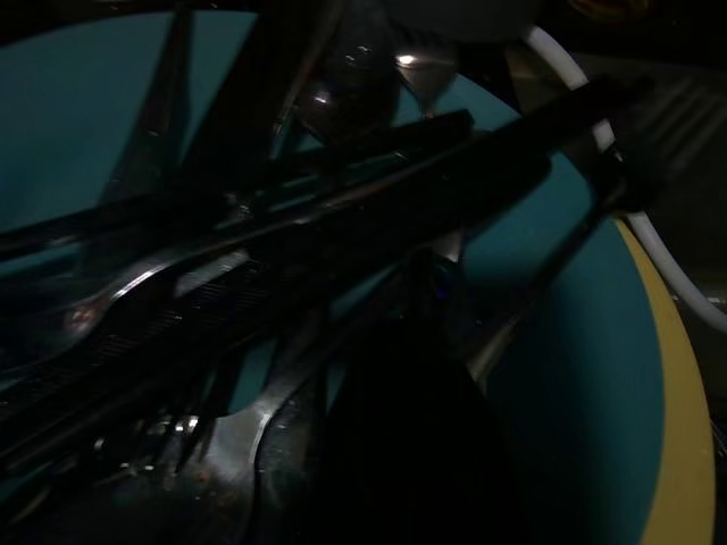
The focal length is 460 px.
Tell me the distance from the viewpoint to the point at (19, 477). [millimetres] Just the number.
91
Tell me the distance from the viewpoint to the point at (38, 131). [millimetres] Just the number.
135
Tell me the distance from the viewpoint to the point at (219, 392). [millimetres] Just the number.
107
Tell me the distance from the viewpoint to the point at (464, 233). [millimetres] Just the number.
131
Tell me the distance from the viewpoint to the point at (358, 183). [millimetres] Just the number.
132
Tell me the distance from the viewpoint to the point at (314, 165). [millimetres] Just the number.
133
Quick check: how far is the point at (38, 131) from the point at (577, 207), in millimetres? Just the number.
162
